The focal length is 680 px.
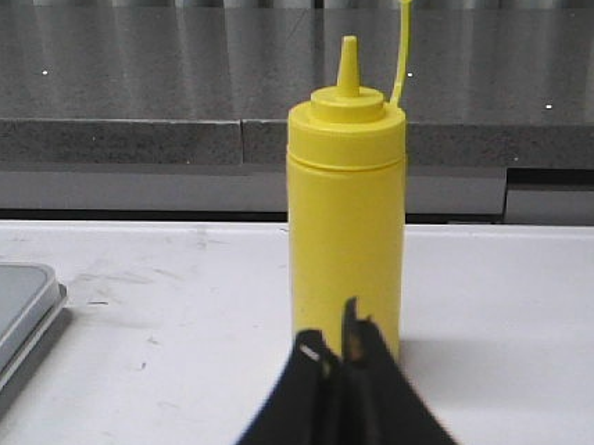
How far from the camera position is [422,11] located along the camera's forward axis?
42.79 inches

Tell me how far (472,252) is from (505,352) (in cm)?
13.1

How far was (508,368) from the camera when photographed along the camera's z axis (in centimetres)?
41.7

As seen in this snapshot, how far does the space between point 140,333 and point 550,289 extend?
0.290 m

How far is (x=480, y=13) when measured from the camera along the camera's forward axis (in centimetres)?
106.3

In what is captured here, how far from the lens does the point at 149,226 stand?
0.606 metres

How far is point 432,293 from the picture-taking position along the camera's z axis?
49.3 centimetres

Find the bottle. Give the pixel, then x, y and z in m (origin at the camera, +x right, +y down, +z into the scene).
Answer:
(346, 222), at (0.024, 0.000, 0.335)

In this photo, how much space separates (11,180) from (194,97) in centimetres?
17.6

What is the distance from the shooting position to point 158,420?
384 millimetres

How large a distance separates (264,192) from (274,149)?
0.048m

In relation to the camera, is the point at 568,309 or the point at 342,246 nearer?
the point at 342,246

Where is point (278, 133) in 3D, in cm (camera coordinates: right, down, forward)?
(-1.6, -7.4, 56.8)

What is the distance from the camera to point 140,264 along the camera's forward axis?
0.544m

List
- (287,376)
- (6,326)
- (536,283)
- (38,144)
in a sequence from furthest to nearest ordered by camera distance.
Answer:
(38,144) > (536,283) > (6,326) > (287,376)

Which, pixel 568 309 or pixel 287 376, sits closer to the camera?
pixel 287 376

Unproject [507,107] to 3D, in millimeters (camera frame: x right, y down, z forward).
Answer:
(184, -101, 588)

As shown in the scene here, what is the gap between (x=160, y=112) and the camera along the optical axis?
59.3cm

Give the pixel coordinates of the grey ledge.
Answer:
[95, 83]
